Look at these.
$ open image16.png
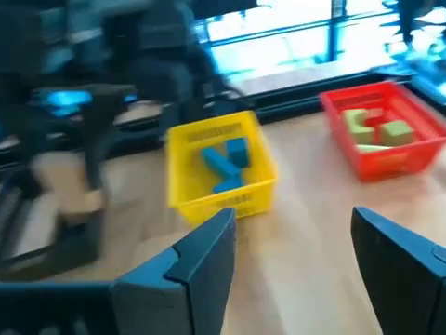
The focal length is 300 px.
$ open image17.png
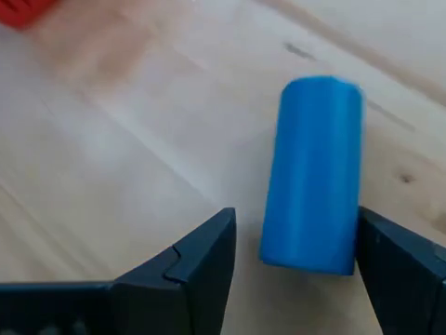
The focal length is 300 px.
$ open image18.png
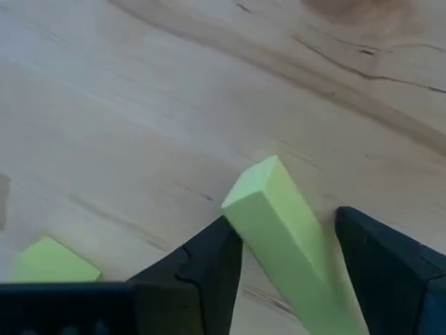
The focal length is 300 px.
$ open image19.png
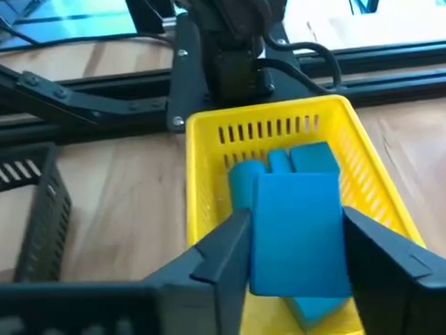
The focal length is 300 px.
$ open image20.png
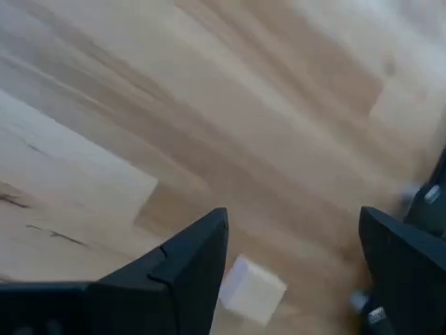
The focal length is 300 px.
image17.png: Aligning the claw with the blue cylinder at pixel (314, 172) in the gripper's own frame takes 0 centimeters right and 2 centimeters up.
